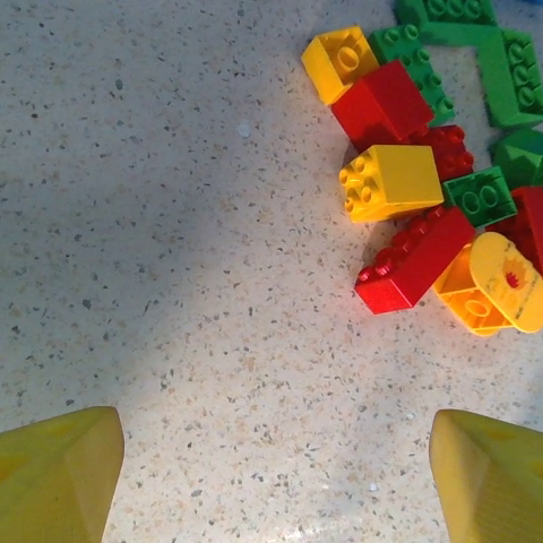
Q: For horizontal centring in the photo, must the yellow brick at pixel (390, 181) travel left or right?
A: left
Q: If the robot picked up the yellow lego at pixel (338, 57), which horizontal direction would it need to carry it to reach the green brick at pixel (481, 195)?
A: right
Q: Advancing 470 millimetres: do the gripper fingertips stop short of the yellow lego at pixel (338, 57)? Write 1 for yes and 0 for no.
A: 0
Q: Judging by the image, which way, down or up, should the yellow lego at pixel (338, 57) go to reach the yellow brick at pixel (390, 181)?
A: down
